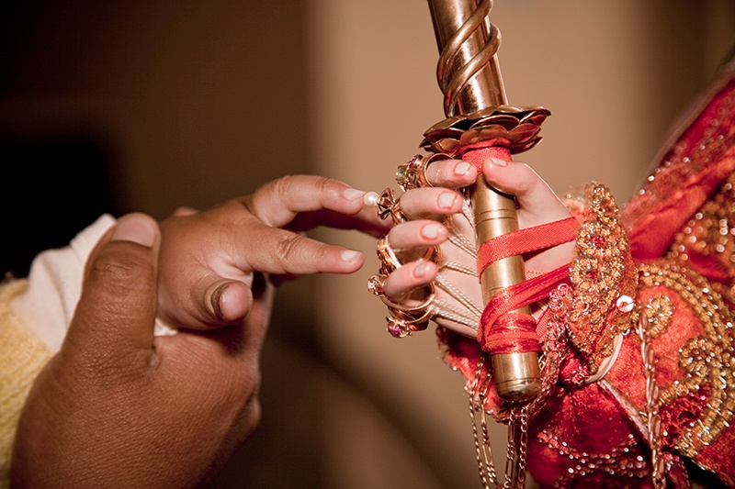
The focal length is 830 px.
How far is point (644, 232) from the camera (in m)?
0.340
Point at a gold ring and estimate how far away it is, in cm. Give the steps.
Pixel: (416, 172)
Endpoints: (398, 185), (443, 153)
Size in the image = √((443 − 398)² + (185 − 153)²) = 55 px
Physical size ≈ 1.8 cm
Depth = focal length × physical size ÷ size in the image = 830 × 1.8 ÷ 55 = 27.2 cm
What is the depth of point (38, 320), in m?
0.347
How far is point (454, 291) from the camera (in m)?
0.286
